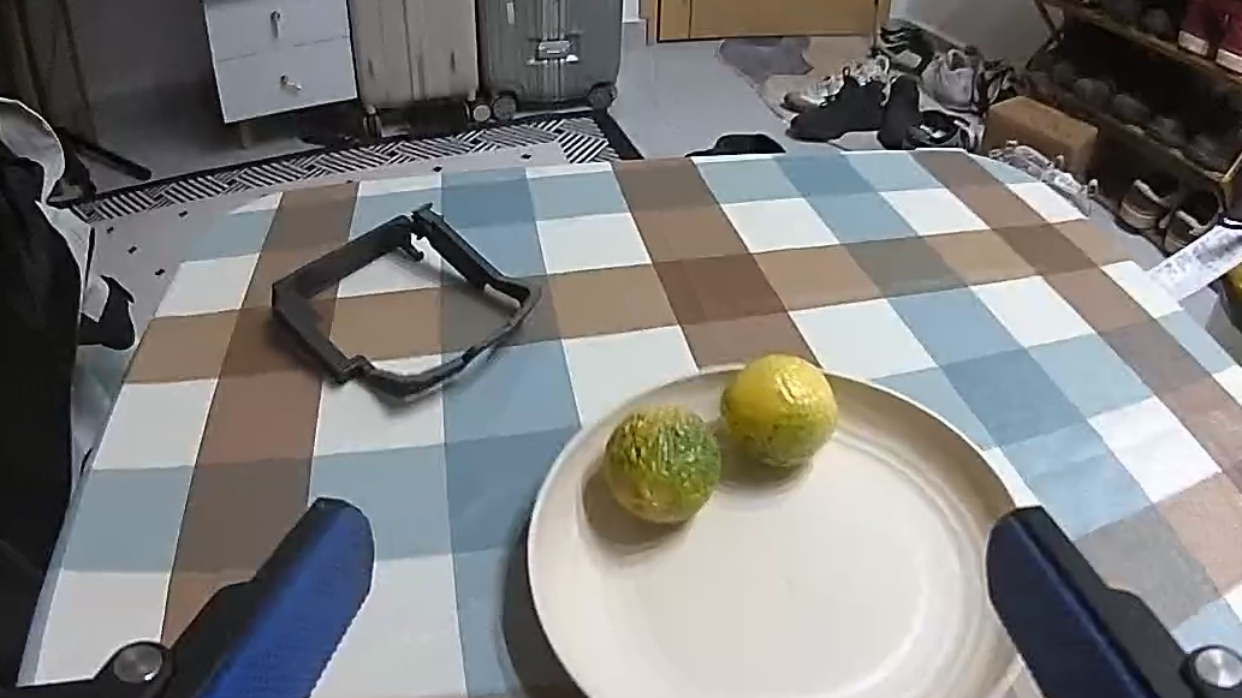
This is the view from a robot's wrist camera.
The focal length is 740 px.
> Along the camera's axes, how far is it from the cream plate near <815, 631> to the green fruit near <661, 458> in each of left/right, up/down and forward/back? Give it in cm.
Left 6.7 cm, up 7.6 cm and forward 2.2 cm.
> Considering only width, is the green fruit near <661, 458> too wide to pass between fingers opened to 7 cm? Answer yes or no.
No.
